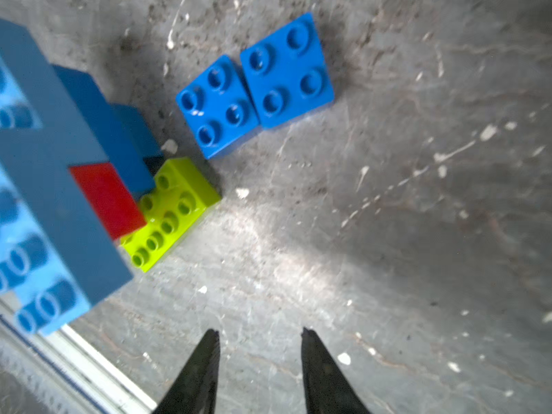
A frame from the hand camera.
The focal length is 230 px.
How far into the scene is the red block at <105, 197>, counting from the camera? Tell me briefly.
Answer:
Close to 9.3 cm.
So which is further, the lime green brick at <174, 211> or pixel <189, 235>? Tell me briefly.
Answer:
pixel <189, 235>
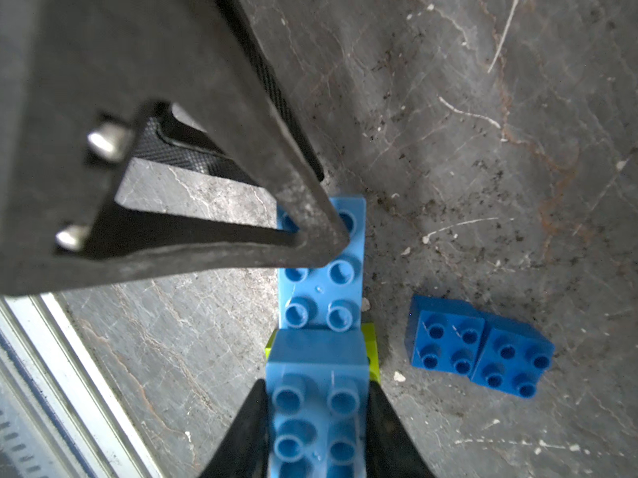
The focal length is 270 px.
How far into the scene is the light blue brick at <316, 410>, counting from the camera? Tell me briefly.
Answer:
Close to 8.3 cm.
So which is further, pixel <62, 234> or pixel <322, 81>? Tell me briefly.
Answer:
pixel <322, 81>
